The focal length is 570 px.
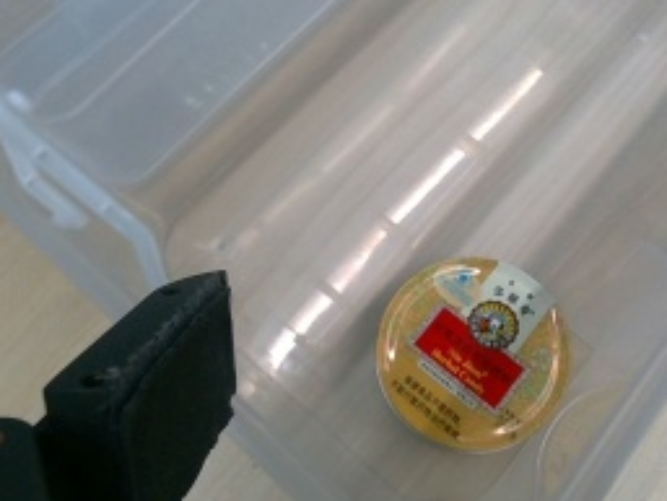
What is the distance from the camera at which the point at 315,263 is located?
245 mm

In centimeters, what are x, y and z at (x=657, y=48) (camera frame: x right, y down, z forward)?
(15.7, -9.9, 25.8)

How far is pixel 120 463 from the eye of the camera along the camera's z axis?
0.07 m

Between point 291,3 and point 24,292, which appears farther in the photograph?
point 291,3

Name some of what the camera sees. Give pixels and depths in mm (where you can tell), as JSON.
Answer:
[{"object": "clear plastic box", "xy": [60, 201]}, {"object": "small round tin", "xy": [473, 351], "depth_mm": 195}]

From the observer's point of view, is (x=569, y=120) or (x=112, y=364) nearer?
(x=112, y=364)

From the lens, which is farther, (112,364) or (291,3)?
(291,3)

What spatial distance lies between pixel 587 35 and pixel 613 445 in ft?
0.63

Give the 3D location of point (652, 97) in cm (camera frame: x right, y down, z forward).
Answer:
(14.9, -7.2, 24.9)

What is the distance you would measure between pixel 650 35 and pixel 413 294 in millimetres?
183

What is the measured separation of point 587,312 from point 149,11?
0.26 metres

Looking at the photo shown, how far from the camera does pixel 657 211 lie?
0.751 ft

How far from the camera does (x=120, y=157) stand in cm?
27.9

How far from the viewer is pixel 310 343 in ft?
0.76

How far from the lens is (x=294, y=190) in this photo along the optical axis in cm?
25.9

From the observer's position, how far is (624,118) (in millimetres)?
247

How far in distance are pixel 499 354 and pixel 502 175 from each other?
0.09m

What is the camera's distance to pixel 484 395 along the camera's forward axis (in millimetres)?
190
